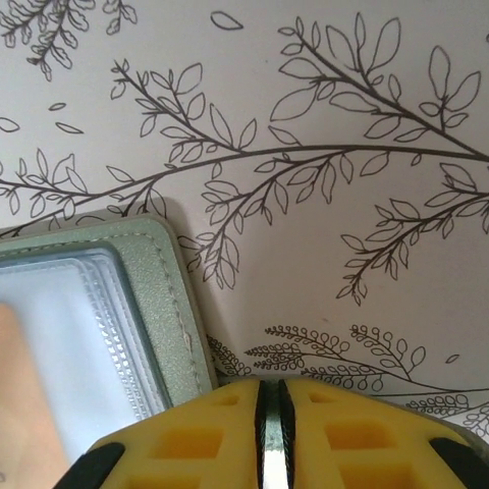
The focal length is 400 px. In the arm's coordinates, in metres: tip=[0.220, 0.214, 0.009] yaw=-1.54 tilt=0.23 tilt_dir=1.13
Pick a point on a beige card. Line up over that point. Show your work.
Beige card: at (0, 443)
Going straight down, the gripper lands at: (274, 395)
Error right in the picture ≈ -0.076 m
Error up in the picture ≈ -0.022 m
Picture right, in the arm's axes = (cos(yaw), sin(yaw)) = (cos(-1.54), sin(-1.54)) = (0.031, -1.000)
Picture up, in the arm's axes = (-sin(yaw), cos(yaw)) = (1.000, 0.031)
Move = error right × picture right + error up × picture up = -0.076 × (0.031, -1.000) + (-0.022) × (1.000, 0.031) = (-0.024, 0.075) m
Target = tip + move = (0.220, 0.214) + (-0.024, 0.075) = (0.196, 0.289) m
Length of the move = √((-0.024)² + 0.075²) = 0.079 m
Lined up before moving (within 0.02 m)? 0.079 ≥ 0.02, so no
